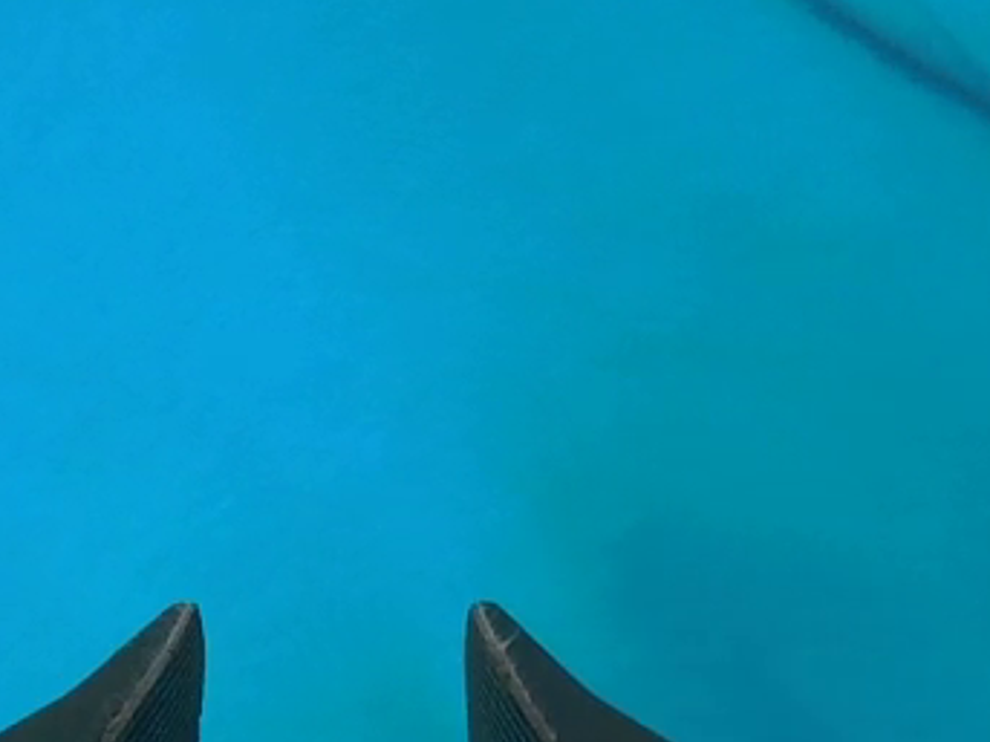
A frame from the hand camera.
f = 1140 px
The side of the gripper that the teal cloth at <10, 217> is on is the left.
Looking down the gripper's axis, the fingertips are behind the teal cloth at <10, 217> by 0.18 metres.
